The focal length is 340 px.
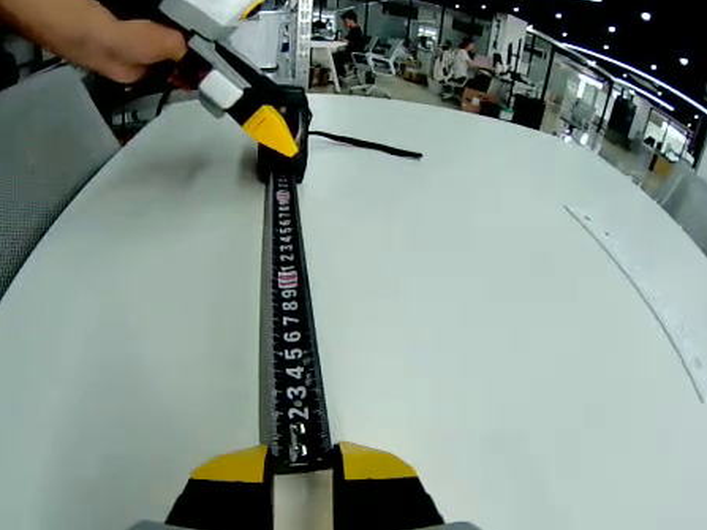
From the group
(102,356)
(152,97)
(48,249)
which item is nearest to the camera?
(102,356)

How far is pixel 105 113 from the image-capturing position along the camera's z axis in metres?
0.867

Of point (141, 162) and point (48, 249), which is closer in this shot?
point (48, 249)

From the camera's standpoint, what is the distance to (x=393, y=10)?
15.114 feet

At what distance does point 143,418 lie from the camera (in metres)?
0.119

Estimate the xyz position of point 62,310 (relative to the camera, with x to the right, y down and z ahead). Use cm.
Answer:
(-18.4, 2.6, 15.3)

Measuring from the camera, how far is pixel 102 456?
0.099m

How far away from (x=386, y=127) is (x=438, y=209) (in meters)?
0.248

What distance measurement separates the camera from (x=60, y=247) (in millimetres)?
196

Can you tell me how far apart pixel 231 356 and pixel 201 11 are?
0.828 feet

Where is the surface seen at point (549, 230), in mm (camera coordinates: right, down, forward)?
(211, -40, 313)

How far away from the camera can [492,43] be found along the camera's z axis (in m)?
4.600

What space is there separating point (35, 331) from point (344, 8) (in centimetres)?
613.0

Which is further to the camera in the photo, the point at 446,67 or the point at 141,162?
the point at 446,67

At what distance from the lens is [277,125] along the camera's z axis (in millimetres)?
241

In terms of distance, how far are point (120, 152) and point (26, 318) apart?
0.962ft

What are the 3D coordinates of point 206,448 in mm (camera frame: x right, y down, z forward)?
(-61, 78, 117)

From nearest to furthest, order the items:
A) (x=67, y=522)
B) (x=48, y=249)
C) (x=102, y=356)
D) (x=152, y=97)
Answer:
(x=67, y=522), (x=102, y=356), (x=48, y=249), (x=152, y=97)

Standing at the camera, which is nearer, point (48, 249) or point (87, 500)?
point (87, 500)

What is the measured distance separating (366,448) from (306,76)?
1.153 metres

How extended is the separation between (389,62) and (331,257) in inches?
193.05

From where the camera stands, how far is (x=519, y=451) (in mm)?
134

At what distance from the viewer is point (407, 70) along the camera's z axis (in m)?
5.186
